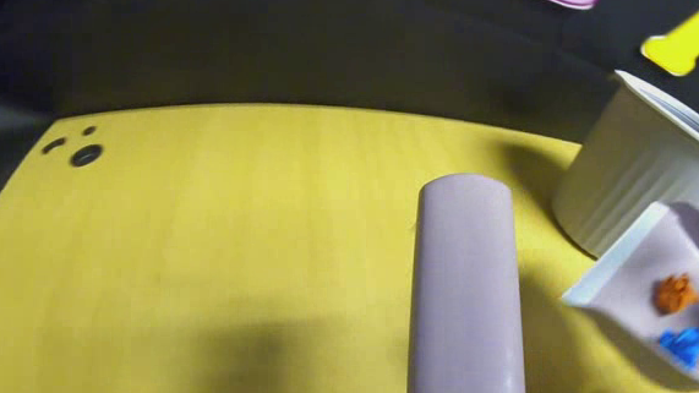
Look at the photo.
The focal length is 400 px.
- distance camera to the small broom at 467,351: 4 inches
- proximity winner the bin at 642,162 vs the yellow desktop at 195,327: the yellow desktop
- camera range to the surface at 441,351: 4 inches
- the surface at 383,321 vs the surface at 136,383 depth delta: 3 inches
